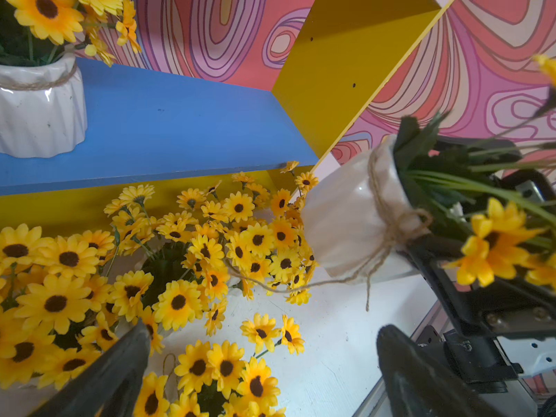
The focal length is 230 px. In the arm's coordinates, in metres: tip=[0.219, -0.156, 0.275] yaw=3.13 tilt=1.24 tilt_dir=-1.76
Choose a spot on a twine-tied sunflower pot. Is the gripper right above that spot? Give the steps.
Twine-tied sunflower pot: pixel (22, 105)
Going straight down, the gripper lands at: (185, 381)
Gap right in the image ≈ -0.172 m
Gap up in the image ≈ 0.148 m
Image right, in the arm's axes = (cos(yaw), sin(yaw)) = (cos(3.13), sin(3.13)) = (-1.000, 0.012)
Image up, in the arm's axes = (-sin(yaw), cos(yaw)) = (-0.012, -1.000)
Move = gap right × image right + gap up × image up = -0.172 × (-1.000, 0.012) + 0.148 × (-0.012, -1.000) = (0.170, -0.150) m
Target = tip + move = (0.219, -0.156) + (0.170, -0.150) = (0.389, -0.306) m
Length of the move = √(0.170² + (-0.150)²) = 0.227 m
Lined up (within 0.02 m)? 0.227 ≥ 0.02, so no
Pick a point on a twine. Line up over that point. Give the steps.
Twine: pixel (41, 86)
Going straight down, the gripper lands at: (185, 381)
Gap right in the image ≈ -0.165 m
Gap up in the image ≈ 0.160 m
Image right, in the arm's axes = (cos(yaw), sin(yaw)) = (cos(3.13), sin(3.13)) = (-1.000, 0.012)
Image up, in the arm's axes = (-sin(yaw), cos(yaw)) = (-0.012, -1.000)
Move = gap right × image right + gap up × image up = -0.165 × (-1.000, 0.012) + 0.160 × (-0.012, -1.000) = (0.163, -0.162) m
Target = tip + move = (0.219, -0.156) + (0.163, -0.162) = (0.382, -0.318) m
Length of the move = √(0.163² + (-0.162)²) = 0.230 m
Lined up before the move (within 0.02 m)? 0.230 ≥ 0.02, so no
